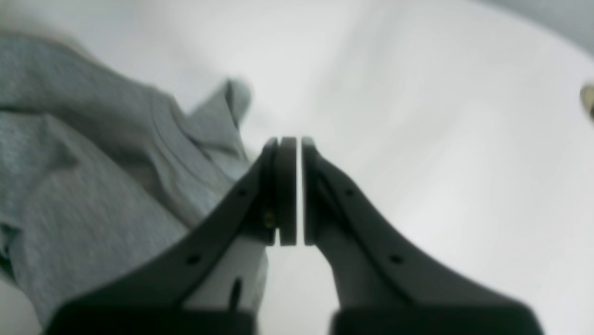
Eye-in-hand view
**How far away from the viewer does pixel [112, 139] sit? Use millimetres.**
Approximately 268 millimetres

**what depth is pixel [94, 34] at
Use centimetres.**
Approximately 30.5 centimetres

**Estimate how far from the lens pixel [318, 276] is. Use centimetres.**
Approximately 26.3 centimetres

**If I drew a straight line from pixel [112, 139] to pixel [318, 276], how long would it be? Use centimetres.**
Approximately 25.9 centimetres

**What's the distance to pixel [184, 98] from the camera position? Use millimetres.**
Approximately 293 millimetres

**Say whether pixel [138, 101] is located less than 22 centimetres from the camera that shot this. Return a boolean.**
False

